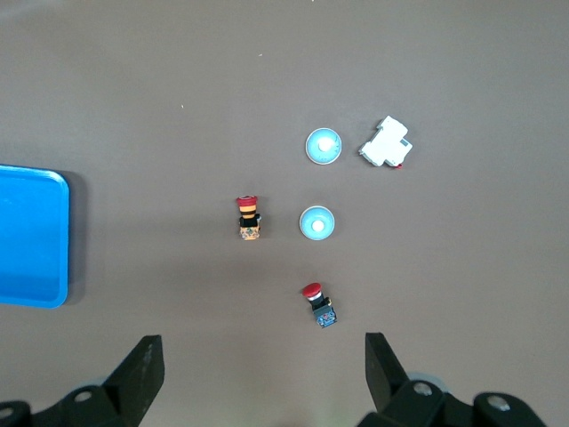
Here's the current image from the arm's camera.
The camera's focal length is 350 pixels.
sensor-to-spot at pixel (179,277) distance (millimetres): 668
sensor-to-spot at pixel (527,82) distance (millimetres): 593
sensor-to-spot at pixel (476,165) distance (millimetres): 617
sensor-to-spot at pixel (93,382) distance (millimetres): 708
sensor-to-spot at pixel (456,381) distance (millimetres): 679
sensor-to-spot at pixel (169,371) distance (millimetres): 698
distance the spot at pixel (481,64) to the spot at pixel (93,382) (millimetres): 966
